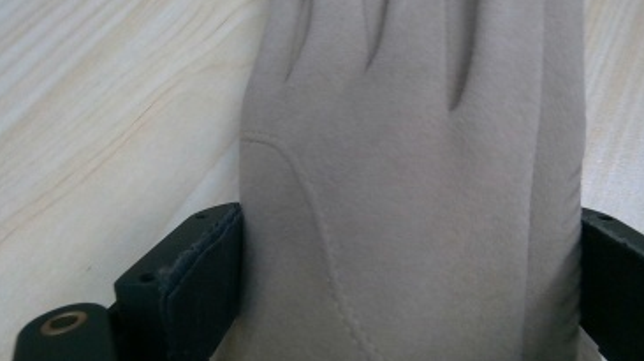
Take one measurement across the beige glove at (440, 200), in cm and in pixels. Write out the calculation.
Physical span ≈ 7.8 cm
Endpoints: (241, 200), (578, 200)
Span in pixels = 578 − 241 = 337 px
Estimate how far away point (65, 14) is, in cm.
13.3
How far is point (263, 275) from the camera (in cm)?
8.5
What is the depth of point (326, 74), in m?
0.102
